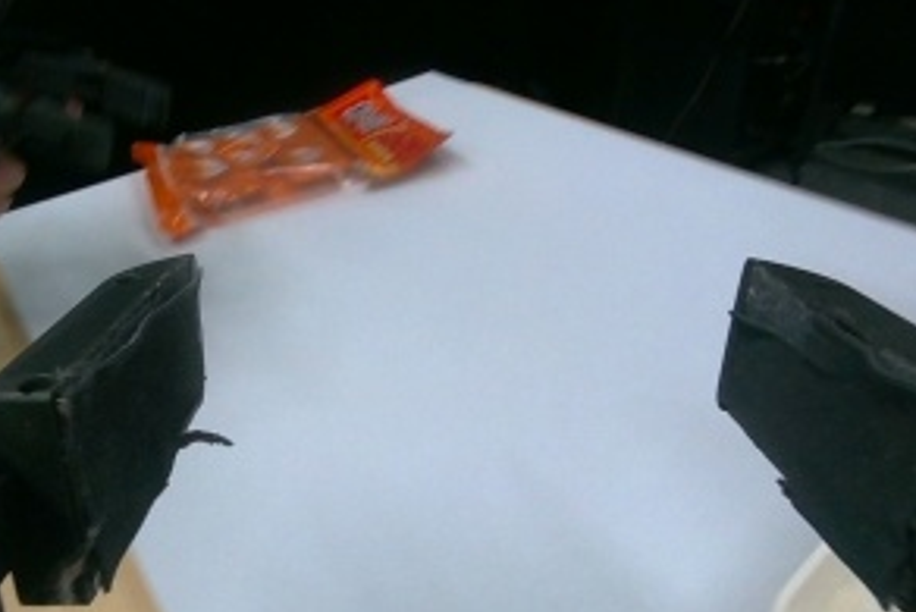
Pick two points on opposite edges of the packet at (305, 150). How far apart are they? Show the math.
Real size ≈ 25.0 cm
Edge pixels: (152, 192), (421, 119)
Size in pixels = √((421 − 152)² + (192 − 119)²) = 279 px
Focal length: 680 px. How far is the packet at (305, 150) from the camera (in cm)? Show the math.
Distance from the camera = focal length × real size / size in pixels = 680 × 25.0 / 279 = 60.9 cm
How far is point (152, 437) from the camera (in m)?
0.080
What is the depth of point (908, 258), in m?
0.425
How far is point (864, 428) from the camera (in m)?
0.071
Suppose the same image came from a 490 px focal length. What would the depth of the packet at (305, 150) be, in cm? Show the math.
Distance from the camera = focal length × real size / size in pixels = 490 × 25.0 / 279 = 43.9 cm
